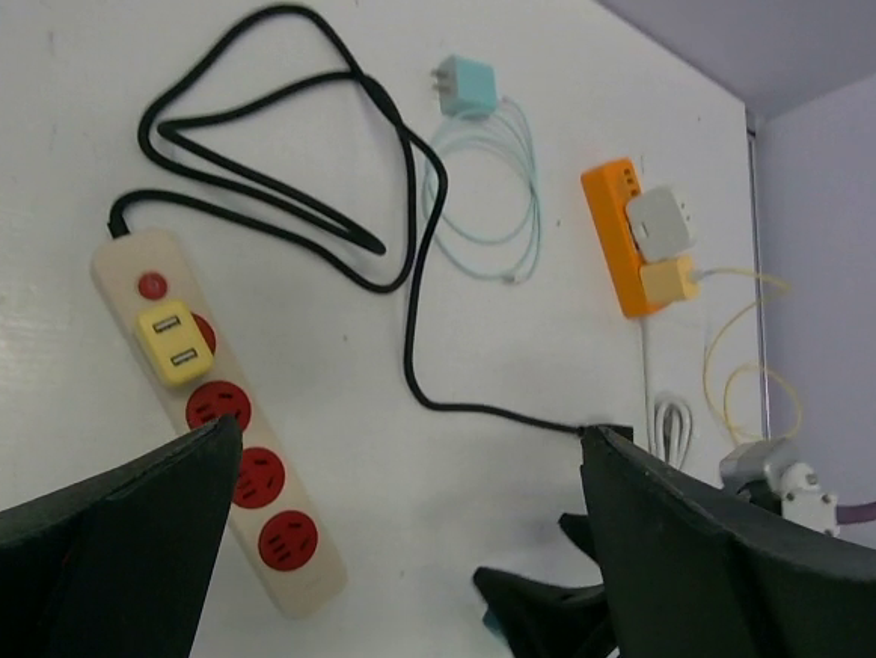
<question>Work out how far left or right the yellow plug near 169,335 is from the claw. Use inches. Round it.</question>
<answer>Maybe 5 inches left.</answer>
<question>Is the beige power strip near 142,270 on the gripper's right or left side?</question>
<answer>The answer is left.</answer>
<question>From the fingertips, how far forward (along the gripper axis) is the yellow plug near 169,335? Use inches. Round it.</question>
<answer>Around 4 inches forward.</answer>
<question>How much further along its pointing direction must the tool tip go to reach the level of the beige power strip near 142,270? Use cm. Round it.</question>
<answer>Around 17 centimetres forward.</answer>
